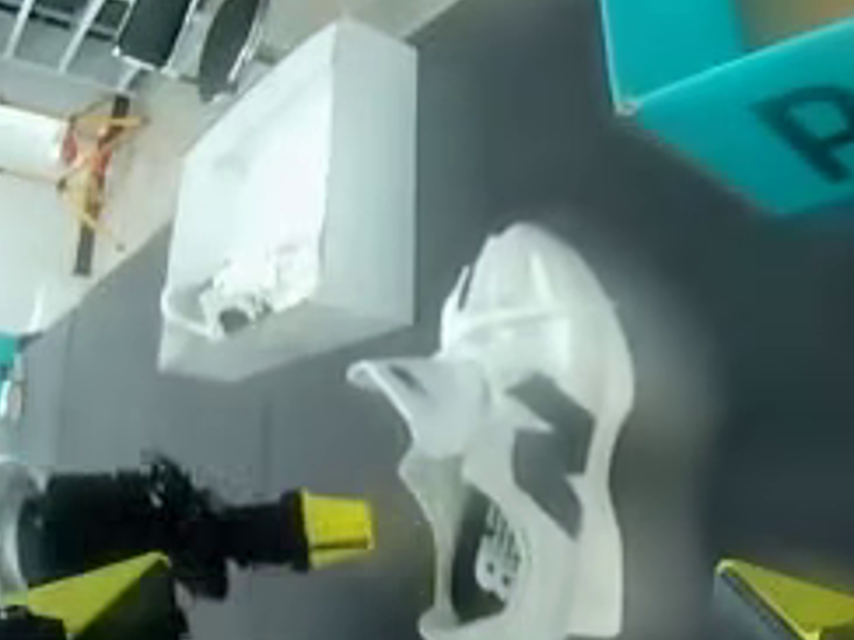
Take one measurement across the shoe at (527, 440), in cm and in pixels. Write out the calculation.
True span ≈ 14.4 cm
Endpoints: (403, 475), (629, 412)
Apparent span = √((629 - 403)² + (475 - 412)²) = 235 px
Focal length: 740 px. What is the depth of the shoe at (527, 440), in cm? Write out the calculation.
Depth = focal length · true span / apparent span = 740 · 14.4 / 235 = 45.3 cm
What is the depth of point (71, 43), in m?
4.28
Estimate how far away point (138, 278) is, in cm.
132.4
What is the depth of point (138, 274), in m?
1.33
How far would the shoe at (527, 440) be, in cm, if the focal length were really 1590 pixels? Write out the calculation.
Depth = focal length · true span / apparent span = 1590 · 14.4 / 235 = 97.4 cm
